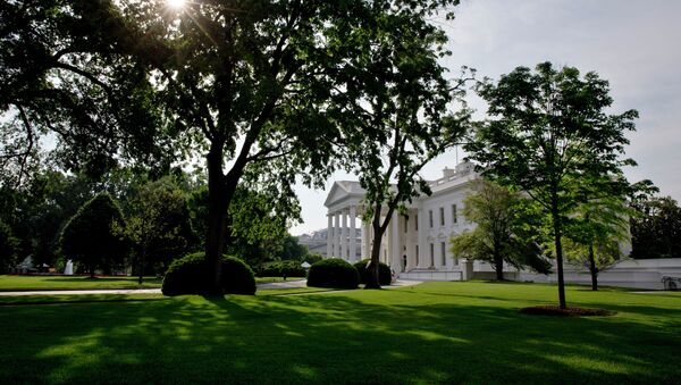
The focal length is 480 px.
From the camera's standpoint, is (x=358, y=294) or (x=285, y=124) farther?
(x=358, y=294)

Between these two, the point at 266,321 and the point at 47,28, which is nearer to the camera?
the point at 266,321

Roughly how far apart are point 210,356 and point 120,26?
1196 cm

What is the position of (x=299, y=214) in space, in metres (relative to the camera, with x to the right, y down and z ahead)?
(-2.06, 1.07, 23.89)

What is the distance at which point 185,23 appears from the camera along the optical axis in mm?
13516

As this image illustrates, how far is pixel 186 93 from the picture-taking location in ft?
50.5

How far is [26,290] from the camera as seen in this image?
73.5 feet

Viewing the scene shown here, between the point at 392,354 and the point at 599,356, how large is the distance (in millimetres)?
2833

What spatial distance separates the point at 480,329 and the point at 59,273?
6002 cm

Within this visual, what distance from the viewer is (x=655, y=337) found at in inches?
325

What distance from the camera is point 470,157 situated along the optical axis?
1352 centimetres

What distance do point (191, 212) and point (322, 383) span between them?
42549 mm

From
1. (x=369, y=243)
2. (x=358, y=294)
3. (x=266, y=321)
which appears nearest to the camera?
(x=266, y=321)

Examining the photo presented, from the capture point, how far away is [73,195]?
230ft

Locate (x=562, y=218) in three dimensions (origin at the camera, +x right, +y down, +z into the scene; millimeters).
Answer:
(5925, 697, 12812)

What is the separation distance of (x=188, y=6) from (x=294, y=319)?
9.22 m

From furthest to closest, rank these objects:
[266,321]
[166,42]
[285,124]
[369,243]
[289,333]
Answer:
[369,243] > [285,124] > [166,42] > [266,321] > [289,333]

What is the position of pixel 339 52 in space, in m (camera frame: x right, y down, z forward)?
(-0.02, -4.35, 14.95)

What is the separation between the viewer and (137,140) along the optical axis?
690 inches

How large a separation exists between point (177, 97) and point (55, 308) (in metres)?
7.08

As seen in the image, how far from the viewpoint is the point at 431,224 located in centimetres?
6019

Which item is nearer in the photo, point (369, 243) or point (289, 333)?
point (289, 333)

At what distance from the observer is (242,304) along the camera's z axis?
14.2 m
